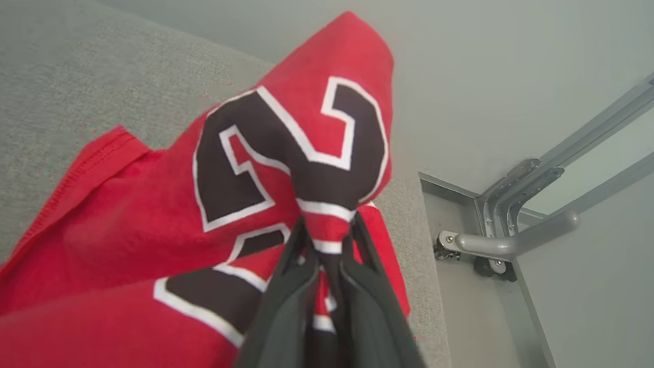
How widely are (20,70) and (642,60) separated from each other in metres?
0.842

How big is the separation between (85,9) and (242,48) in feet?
1.066

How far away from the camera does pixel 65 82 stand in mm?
259

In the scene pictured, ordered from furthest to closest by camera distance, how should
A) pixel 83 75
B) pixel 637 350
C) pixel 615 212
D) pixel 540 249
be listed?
pixel 540 249 → pixel 615 212 → pixel 637 350 → pixel 83 75

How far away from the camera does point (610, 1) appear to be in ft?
1.704

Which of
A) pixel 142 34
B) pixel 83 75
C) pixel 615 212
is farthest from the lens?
pixel 615 212

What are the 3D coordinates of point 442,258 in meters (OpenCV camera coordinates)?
(0.252, 0.163, 0.766)

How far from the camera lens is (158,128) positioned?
266 mm

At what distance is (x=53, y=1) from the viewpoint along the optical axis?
0.315 m

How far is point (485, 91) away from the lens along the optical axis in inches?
25.97

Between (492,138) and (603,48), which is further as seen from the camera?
(492,138)

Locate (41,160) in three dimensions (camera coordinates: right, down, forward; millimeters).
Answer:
(-179, -15, 214)

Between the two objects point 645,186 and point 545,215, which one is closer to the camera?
point 645,186

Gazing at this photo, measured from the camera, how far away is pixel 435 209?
2.867 feet

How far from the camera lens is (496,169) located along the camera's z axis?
2.664 feet

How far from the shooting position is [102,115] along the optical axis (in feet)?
0.832

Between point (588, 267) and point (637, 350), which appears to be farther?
point (588, 267)

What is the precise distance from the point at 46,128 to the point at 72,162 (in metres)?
0.034

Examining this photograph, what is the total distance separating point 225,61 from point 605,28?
1.951ft

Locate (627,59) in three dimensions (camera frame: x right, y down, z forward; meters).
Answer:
(0.512, -0.212, 0.585)

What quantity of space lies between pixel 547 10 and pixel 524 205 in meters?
0.487

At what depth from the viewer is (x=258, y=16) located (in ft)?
1.924

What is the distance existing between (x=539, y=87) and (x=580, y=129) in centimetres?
15.0
